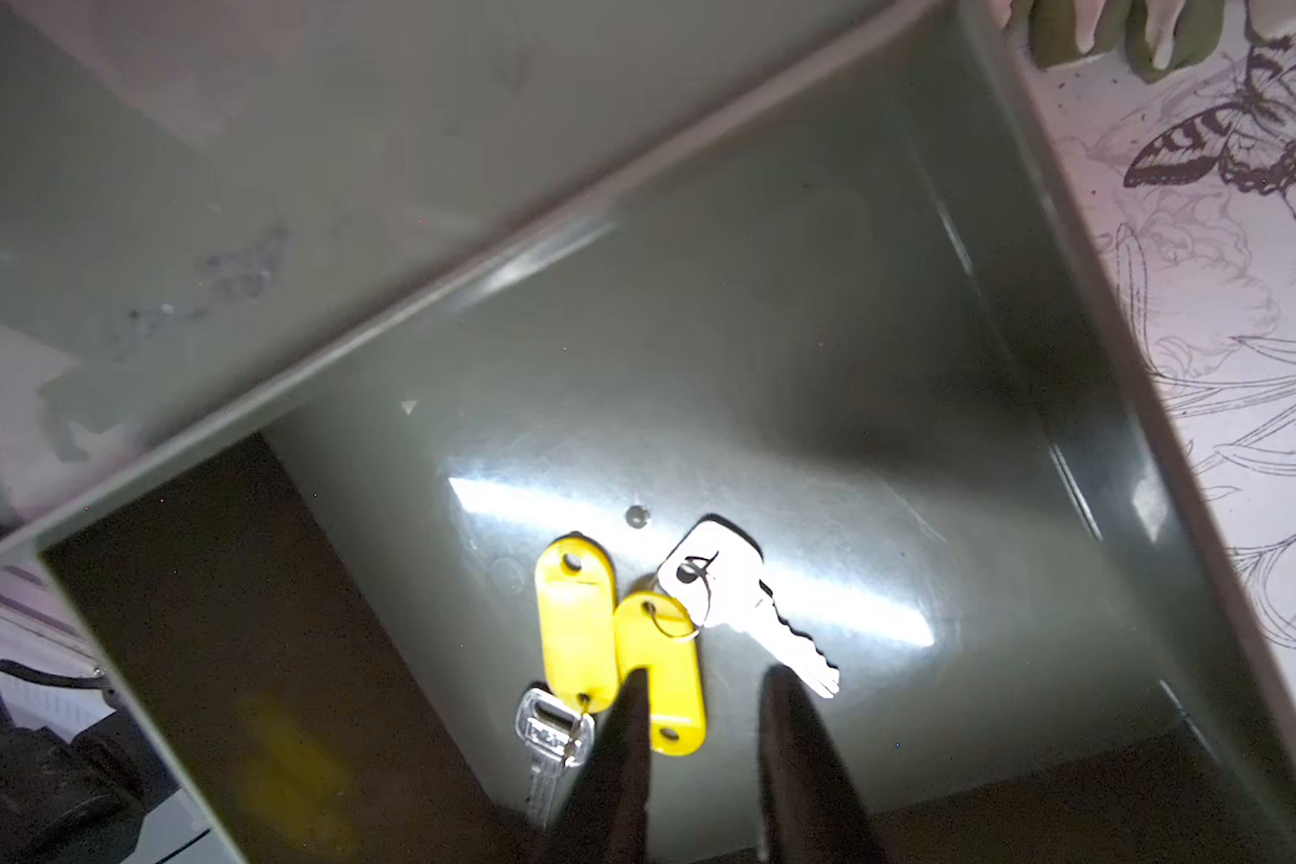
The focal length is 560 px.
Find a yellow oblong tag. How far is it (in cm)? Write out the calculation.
Location: (653, 628)
Edges: (649, 592), (669, 755)
Span in pixels = sqrt((669 - 649)^2 + (755 - 592)^2) = 164 px
Physical span: about 4.7 cm
Distance = focal length * physical span / span in pixels = 560 * 4.7 / 164 = 16.0 cm
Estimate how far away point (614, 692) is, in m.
0.156
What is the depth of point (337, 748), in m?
0.146
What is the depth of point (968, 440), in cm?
12.4
